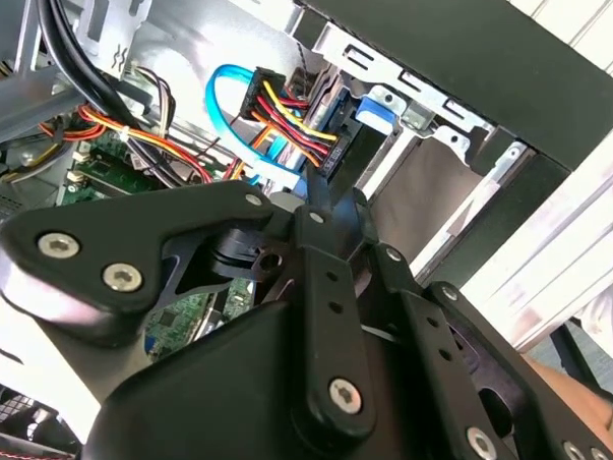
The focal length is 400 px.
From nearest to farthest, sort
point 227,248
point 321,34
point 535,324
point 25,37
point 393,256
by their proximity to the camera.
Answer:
point 227,248, point 393,256, point 321,34, point 25,37, point 535,324

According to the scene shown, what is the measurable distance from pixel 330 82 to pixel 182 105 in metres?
0.18

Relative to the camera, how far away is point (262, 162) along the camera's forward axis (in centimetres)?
18.1

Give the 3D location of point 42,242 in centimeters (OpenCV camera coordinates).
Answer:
(-4.5, 0.2, 6.7)

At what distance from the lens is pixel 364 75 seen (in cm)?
15.8

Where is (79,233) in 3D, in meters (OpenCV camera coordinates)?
(-0.042, 0.001, 0.073)

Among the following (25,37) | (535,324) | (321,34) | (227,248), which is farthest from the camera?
(535,324)

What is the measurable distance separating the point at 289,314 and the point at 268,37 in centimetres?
27.4

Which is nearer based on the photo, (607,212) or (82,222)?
(82,222)

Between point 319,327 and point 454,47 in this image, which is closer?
point 319,327

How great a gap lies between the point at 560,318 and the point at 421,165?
275 mm

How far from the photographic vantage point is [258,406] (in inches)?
2.52

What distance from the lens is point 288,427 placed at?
6.3cm

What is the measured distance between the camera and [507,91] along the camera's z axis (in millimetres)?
155

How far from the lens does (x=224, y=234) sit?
0.340ft

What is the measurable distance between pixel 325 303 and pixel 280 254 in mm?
34

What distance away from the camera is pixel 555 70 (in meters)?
0.15

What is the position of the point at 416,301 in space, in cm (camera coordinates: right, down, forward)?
(2.8, 1.8, 10.1)

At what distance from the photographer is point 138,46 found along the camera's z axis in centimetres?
31.0

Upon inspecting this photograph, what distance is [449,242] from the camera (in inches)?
7.73

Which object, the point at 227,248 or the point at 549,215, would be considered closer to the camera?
the point at 227,248

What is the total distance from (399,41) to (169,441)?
14.5 cm

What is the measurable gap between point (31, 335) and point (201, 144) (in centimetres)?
30.2
